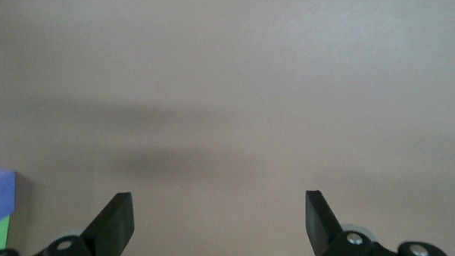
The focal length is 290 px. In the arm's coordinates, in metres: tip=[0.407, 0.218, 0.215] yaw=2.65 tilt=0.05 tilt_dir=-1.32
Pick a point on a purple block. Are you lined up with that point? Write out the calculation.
Purple block: at (4, 177)
Going straight down, the gripper lands at: (236, 121)
Offset right in the picture ≈ -0.306 m
Offset up in the picture ≈ -0.069 m
Picture right, in the arm's axes = (cos(yaw), sin(yaw)) = (cos(2.65), sin(2.65)) = (-0.882, 0.472)
Picture up, in the arm's axes = (-sin(yaw), cos(yaw)) = (-0.472, -0.882)
Move = offset right × picture right + offset up × picture up = -0.306 × (-0.882, 0.472) + (-0.069) × (-0.472, -0.882) = (0.302, -0.084) m
Goal = tip + move = (0.407, 0.218) + (0.302, -0.084) = (0.709, 0.134) m
Length of the move = √(0.302² + (-0.084)²) = 0.313 m
Lined up (within 0.02 m)? 0.313 ≥ 0.02, so no
